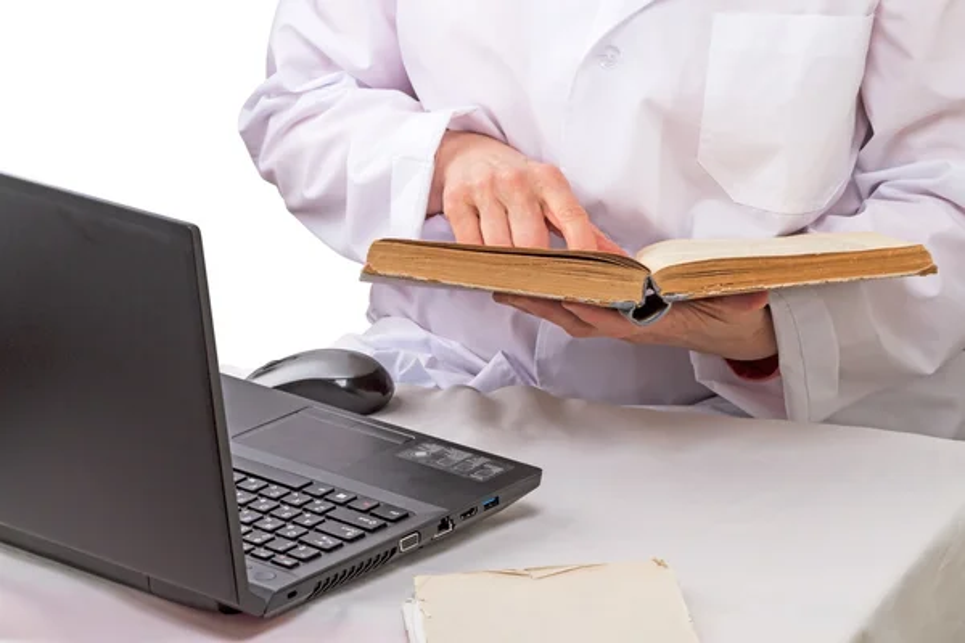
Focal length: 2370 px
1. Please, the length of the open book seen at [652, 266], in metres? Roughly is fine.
0.3 m
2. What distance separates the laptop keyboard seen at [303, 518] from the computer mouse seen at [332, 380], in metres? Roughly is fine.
0.2 m
